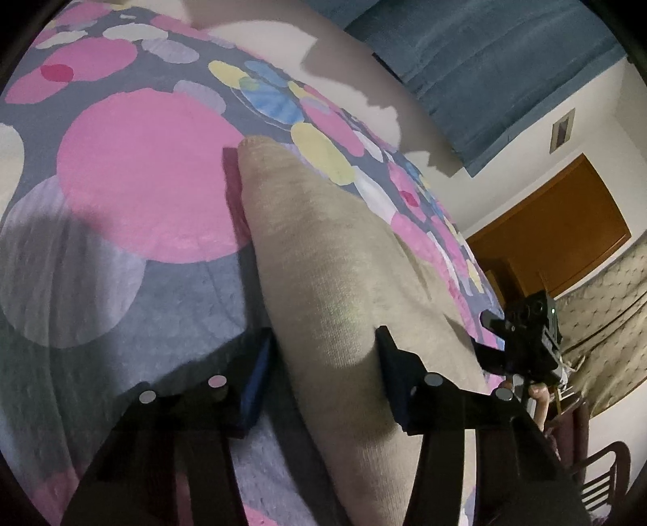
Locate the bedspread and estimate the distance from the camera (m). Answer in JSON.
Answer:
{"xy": [142, 174], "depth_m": 0.098}

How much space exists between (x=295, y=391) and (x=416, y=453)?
0.205 ft

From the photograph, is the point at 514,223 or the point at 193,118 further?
the point at 514,223

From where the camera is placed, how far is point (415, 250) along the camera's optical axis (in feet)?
1.053

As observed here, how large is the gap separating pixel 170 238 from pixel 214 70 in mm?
259

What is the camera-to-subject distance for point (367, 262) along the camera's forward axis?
133mm

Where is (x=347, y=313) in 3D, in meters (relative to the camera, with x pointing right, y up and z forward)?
(0.010, -0.019, 0.104)

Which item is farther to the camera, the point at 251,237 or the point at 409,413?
the point at 251,237

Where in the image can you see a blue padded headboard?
(485, 73)

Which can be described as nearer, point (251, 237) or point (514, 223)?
point (251, 237)

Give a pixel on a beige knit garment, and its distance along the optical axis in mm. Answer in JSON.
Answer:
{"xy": [324, 259], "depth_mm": 115}

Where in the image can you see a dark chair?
(607, 478)

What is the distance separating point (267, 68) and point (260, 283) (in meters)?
0.455

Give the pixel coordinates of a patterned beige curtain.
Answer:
[607, 324]

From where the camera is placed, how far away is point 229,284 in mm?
112

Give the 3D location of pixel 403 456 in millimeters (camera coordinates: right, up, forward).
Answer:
(33, -78, 77)

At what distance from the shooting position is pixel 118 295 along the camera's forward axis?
70 millimetres

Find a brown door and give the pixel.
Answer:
[558, 227]

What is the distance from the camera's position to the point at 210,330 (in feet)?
0.306

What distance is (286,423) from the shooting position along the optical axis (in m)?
0.095

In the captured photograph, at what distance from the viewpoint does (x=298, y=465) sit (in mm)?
85

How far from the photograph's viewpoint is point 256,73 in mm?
289

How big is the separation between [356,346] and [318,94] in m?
0.564
